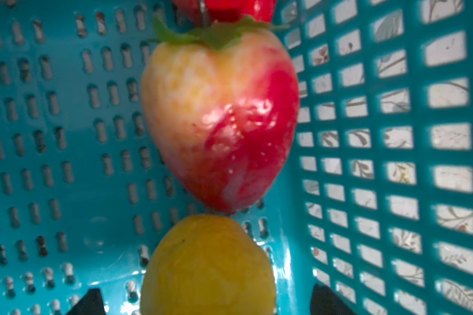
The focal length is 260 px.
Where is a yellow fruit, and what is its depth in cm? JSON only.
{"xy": [206, 307], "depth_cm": 8.3}
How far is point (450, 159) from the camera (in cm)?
6.9
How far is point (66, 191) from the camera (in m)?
0.123
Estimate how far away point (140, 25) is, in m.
0.124
